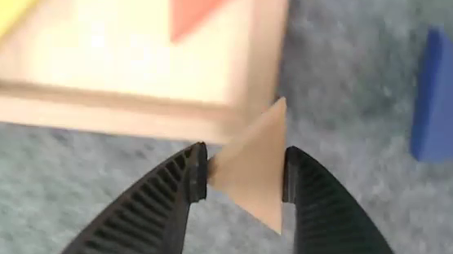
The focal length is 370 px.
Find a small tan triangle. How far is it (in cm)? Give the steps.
Location: (251, 168)
Opposite edges: (210, 162), (283, 165)
Size in pixels = √((283 − 210)² + (165 − 162)²) = 73 px
True size ≈ 2.5 cm
Depth = focal length × true size / size in pixels = 370 × 2.5 / 73 = 12.7 cm
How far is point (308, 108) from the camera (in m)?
0.138
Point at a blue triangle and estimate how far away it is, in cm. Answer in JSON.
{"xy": [451, 107], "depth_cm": 12.9}
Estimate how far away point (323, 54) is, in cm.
12.9
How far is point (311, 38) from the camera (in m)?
0.127
